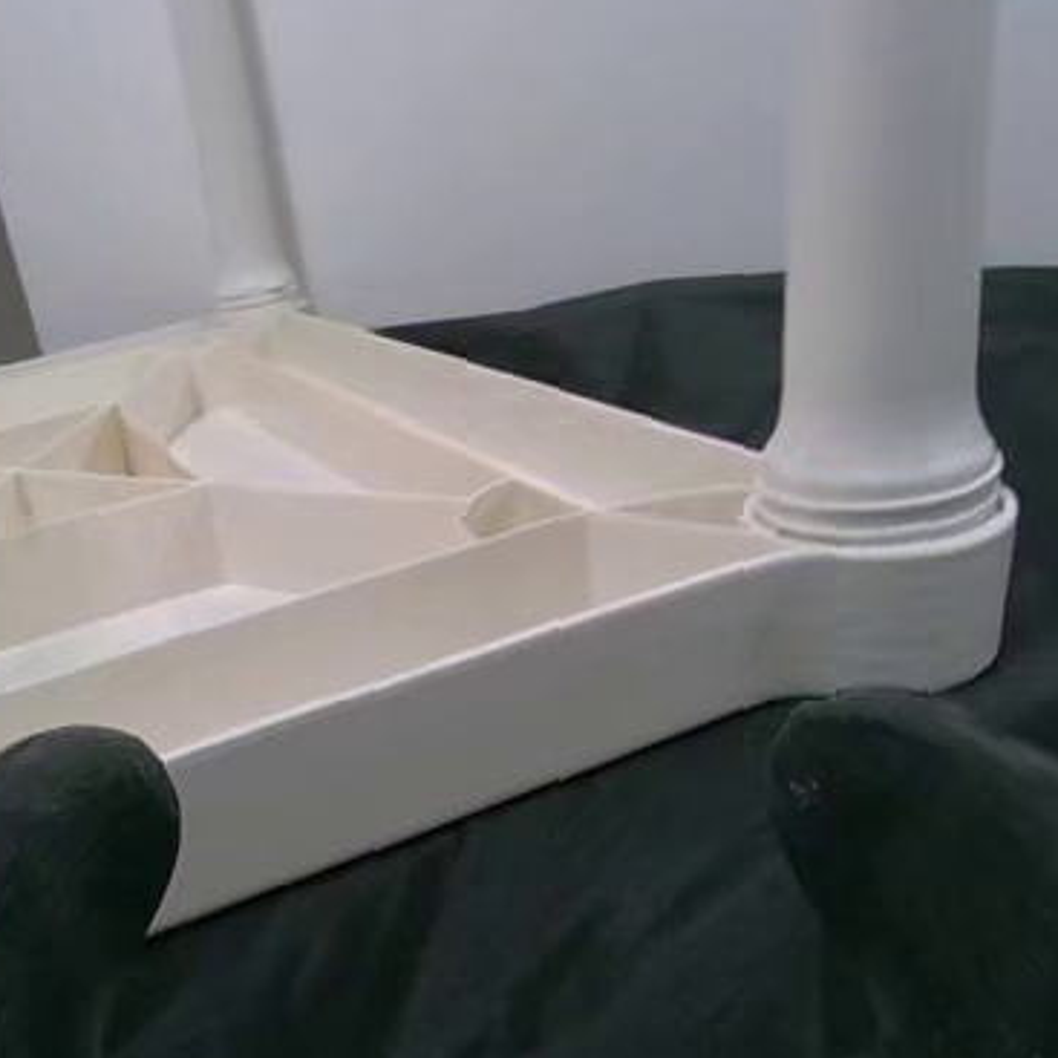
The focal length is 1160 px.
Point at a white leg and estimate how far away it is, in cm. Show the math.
Pixel: (232, 191)
Endpoints: (198, 138), (269, 127)
Span in pixels = sqrt((269 - 198)**2 + (138 - 127)**2) = 72 px
Actual span ~ 4.0 cm
Distance = focal length * actual span / span in pixels = 1160 * 4.0 / 72 = 64.4 cm
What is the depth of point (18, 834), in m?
0.07
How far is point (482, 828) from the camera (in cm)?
21.7
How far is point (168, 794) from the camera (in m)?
0.10
